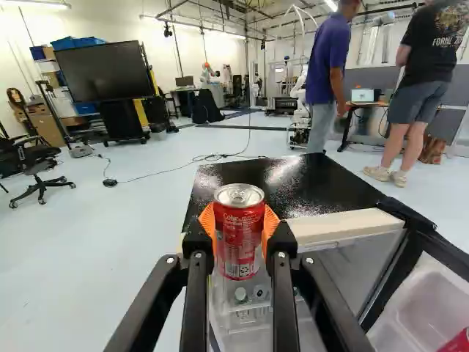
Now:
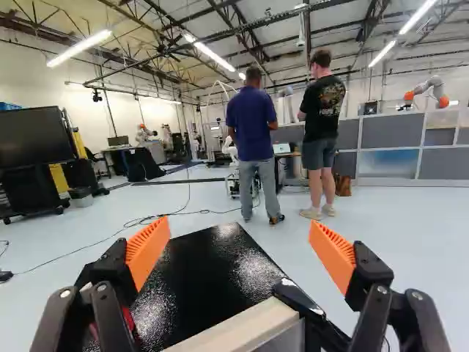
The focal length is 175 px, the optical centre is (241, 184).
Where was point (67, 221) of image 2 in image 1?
[150, 150]
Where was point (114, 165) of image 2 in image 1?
[180, 106]
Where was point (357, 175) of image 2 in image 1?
[455, 141]
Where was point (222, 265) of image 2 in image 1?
[317, 181]
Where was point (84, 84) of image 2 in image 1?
[156, 17]
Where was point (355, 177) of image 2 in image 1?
[452, 143]
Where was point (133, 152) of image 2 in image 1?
[197, 93]
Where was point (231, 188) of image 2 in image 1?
[292, 138]
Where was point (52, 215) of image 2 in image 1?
[138, 144]
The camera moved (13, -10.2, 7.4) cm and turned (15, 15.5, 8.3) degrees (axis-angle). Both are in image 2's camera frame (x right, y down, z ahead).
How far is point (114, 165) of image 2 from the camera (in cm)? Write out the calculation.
In image 1: (180, 106)
Lens distortion: small
With the camera's turn undone = (180, 106) rotated by (-15, -15.5, -8.3) degrees = (119, 163)
Disparity in x = 119 - 114 = 5 px, too small to triangulate
Estimated depth: about 655.8 cm
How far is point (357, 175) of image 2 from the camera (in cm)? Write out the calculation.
In image 1: (455, 141)
Lens distortion: too large to triangulate
Estimated depth: about 315.6 cm
